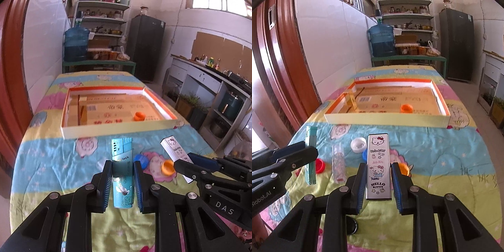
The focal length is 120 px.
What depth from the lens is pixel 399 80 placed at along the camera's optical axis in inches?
16.33

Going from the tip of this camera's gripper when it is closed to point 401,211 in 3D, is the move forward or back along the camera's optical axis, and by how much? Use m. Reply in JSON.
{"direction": "back", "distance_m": 0.065}

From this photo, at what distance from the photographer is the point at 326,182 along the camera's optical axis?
0.583 feet

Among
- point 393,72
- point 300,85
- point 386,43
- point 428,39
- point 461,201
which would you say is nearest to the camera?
point 461,201

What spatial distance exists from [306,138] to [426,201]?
15.0 cm

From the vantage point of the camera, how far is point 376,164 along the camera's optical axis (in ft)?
0.40

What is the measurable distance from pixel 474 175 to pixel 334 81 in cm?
60.5

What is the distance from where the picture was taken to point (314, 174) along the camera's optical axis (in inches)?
5.17

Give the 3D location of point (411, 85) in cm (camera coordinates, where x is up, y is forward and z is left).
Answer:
(15.3, 41.1, -12.3)

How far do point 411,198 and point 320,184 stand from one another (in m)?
0.17

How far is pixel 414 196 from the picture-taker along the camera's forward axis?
0.07 m

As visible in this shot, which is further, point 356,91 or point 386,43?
point 386,43

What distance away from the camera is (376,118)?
0.858 feet

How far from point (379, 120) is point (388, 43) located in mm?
1197

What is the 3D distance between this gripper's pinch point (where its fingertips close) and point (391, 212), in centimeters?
7.2

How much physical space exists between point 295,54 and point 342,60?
339 millimetres

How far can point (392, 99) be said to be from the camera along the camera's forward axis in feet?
1.14

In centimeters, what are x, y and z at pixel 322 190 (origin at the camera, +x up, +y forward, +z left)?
(-10.8, 16.5, 9.6)

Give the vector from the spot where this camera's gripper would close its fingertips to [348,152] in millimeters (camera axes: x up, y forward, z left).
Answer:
(-5, 96, 62)

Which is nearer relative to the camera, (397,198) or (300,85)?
(397,198)

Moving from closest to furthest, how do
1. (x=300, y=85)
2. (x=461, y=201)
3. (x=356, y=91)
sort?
1. (x=461, y=201)
2. (x=300, y=85)
3. (x=356, y=91)

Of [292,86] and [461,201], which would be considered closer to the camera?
[461,201]

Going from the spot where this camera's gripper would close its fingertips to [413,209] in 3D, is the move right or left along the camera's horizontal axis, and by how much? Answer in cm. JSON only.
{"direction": "right", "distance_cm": 2.0}

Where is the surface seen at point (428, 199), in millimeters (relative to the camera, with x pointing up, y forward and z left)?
(-47, 61, -33)

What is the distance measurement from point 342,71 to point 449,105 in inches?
21.51

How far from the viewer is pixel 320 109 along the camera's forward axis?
0.38 meters

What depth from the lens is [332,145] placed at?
243 millimetres
